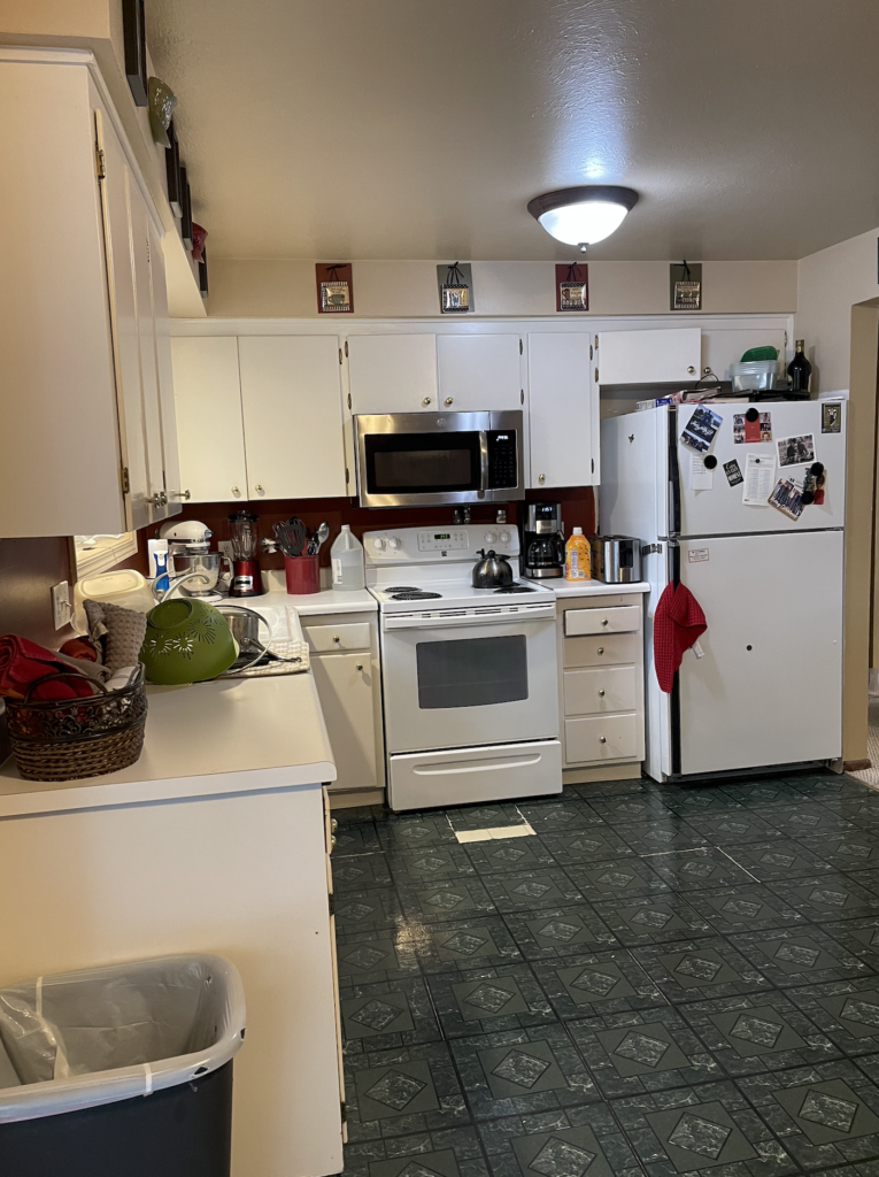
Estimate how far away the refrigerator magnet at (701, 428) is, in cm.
363.3
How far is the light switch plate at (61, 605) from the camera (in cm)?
218.0
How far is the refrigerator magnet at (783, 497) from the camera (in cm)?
372.9
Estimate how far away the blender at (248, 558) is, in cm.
394.1
